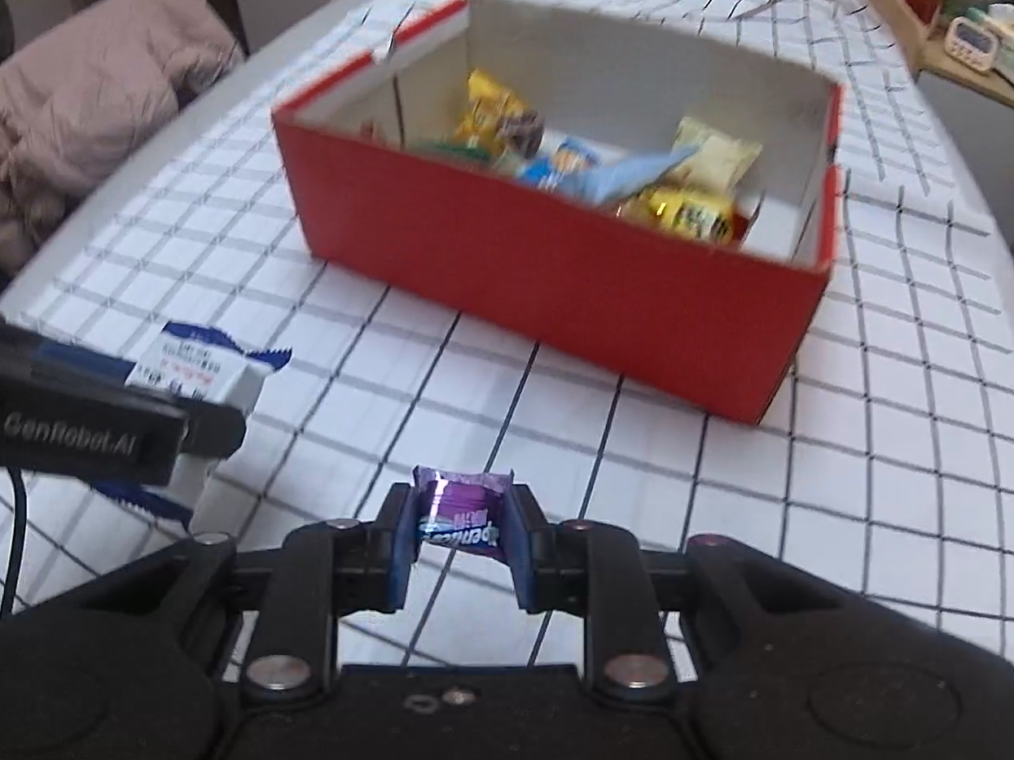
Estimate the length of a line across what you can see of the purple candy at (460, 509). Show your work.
Physical size ~ 1.8 cm
Edge pixels: (458, 548), (463, 474)
Size in the image = sqrt((463 - 458)**2 + (548 - 474)**2) = 74 px
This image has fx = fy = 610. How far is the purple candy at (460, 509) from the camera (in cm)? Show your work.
Distance from the camera = focal length * physical size / size in the image = 610 * 1.8 / 74 = 14.8 cm
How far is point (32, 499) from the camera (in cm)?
27.7
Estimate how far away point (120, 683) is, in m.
0.05
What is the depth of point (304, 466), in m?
0.29
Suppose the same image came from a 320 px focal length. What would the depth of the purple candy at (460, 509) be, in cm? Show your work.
Distance from the camera = focal length * physical size / size in the image = 320 * 1.8 / 74 = 7.8 cm
